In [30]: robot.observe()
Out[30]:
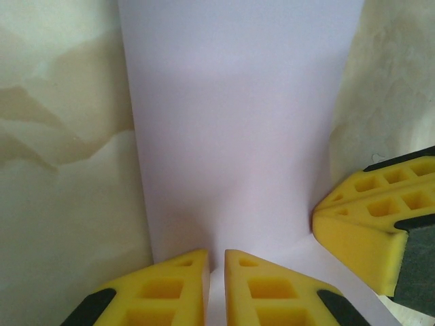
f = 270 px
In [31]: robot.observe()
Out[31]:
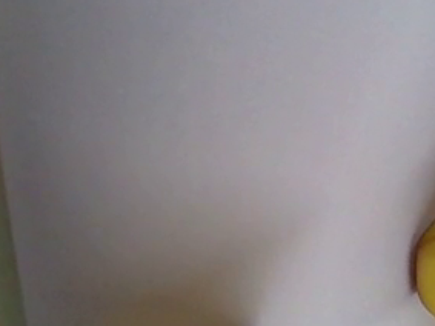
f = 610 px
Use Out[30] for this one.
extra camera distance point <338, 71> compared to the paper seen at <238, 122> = 3.2cm.
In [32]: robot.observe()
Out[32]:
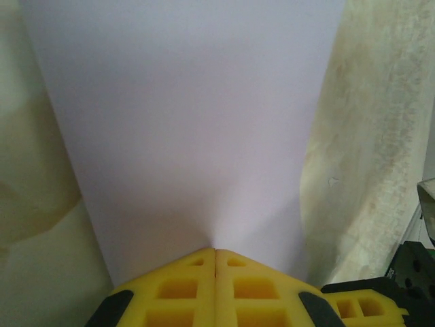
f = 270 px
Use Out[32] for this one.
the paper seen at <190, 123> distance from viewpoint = 8.0cm.
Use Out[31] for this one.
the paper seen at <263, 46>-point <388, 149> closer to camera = The paper seen at <263, 46>.
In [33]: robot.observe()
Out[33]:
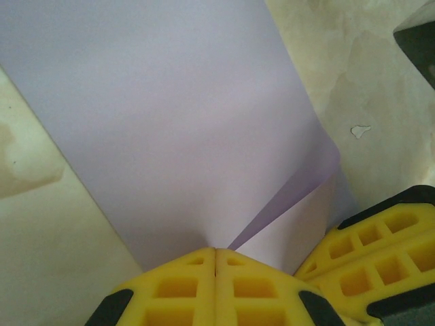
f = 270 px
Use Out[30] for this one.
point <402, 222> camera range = 9.5cm.
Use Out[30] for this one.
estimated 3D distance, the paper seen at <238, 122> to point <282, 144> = 2.6cm.
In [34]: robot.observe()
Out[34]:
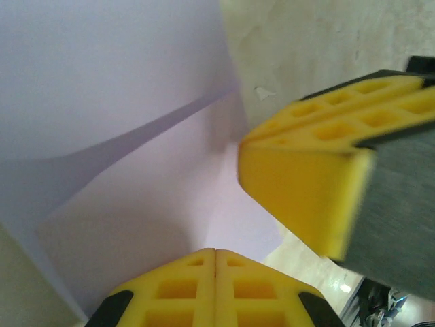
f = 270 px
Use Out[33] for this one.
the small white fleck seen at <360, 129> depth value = 13.9cm.
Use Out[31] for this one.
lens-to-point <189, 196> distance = 8.0cm.
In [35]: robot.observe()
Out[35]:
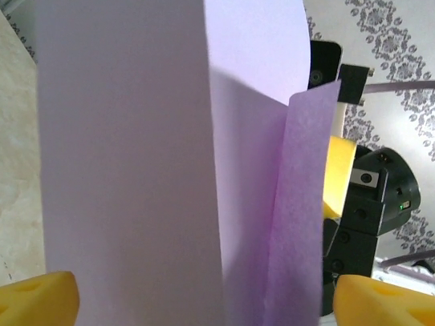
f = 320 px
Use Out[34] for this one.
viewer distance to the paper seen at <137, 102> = 9.0cm.
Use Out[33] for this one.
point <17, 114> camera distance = 7.1cm.
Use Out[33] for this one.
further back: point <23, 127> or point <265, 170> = Point <265, 170>.
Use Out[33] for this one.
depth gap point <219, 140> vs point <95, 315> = 4.5cm.
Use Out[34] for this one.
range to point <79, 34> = 7.6cm.
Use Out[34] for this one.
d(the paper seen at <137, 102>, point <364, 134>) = 6.9cm.
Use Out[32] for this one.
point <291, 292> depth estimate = 6.4cm.
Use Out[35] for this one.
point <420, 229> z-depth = 69.0cm.
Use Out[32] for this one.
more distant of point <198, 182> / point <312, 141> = Point <312, 141>.
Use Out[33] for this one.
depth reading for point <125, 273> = 8.3cm.
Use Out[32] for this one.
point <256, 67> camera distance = 9.8cm.
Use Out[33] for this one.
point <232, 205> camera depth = 10.1cm.
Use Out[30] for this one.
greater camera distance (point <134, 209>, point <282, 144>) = Point <282, 144>.
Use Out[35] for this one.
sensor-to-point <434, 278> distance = 39.7cm.
